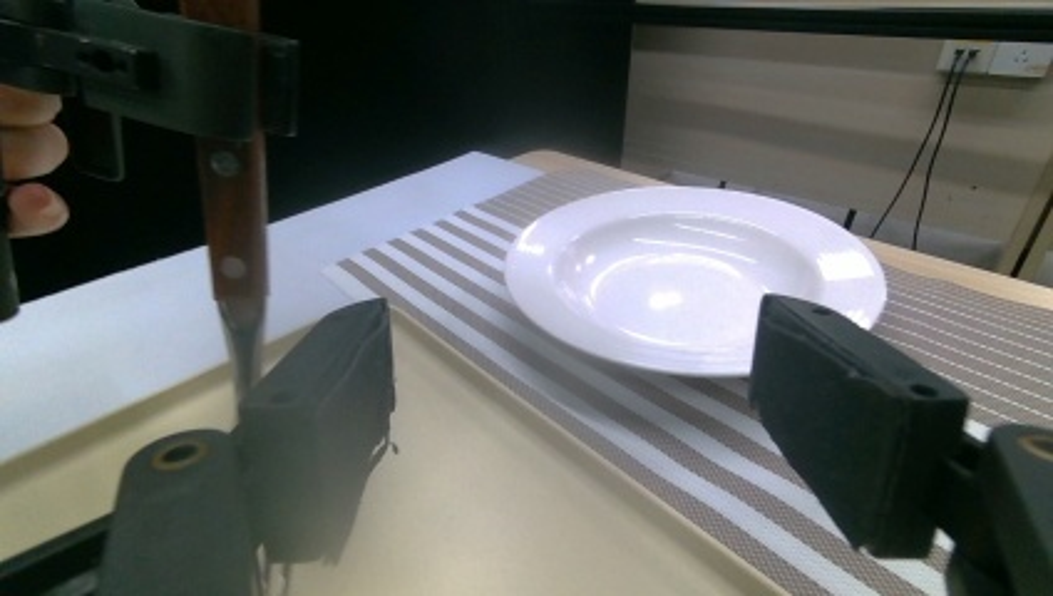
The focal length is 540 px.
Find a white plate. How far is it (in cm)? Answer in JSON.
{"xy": [644, 266], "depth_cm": 36.6}
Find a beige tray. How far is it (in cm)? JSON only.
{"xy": [497, 515], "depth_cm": 22.0}
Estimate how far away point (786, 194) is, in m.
1.455
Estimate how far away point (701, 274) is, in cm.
35.2
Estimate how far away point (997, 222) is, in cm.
117.2
